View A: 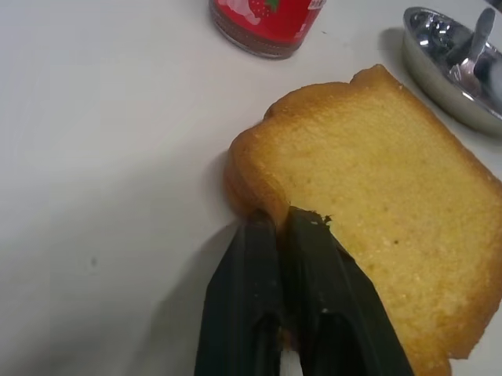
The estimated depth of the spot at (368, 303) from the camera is sixty-four millimetres.
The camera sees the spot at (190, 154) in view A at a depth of one hundred fifteen millimetres.
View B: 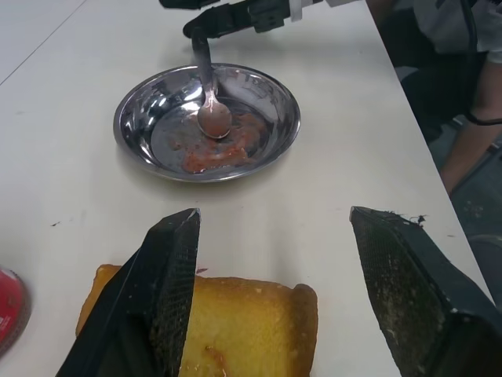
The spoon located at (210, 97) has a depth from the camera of two hundred fifty-two millimetres.
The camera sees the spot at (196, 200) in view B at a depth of two hundred eight millimetres.
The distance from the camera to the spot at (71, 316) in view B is one hundred sixty-one millimetres.
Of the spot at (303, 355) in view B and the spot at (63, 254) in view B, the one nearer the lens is the spot at (303, 355) in view B.
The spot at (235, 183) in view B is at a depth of two hundred eighteen millimetres.
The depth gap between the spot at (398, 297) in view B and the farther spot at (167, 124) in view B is one hundred seventy-nine millimetres.
